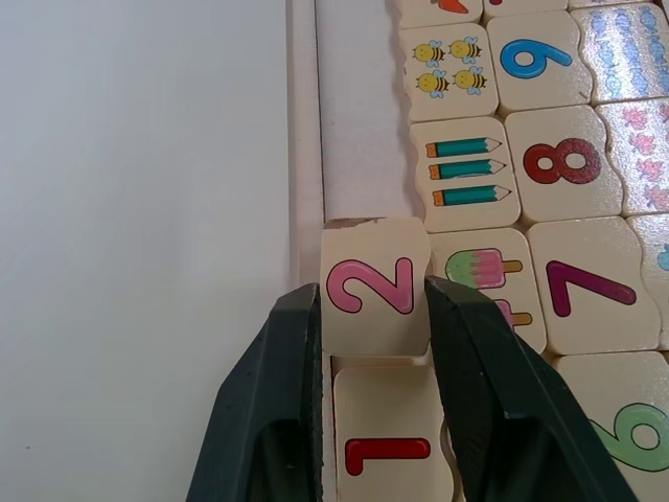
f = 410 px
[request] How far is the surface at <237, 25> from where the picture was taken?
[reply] About 14.9 centimeters
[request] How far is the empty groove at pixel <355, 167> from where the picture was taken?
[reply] About 12.5 centimeters
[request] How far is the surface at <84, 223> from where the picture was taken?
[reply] About 13.2 centimeters
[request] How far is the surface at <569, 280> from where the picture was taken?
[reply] About 10.5 centimeters
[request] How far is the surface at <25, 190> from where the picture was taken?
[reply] About 13.8 centimeters
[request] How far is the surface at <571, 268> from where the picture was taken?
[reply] About 10.6 centimeters
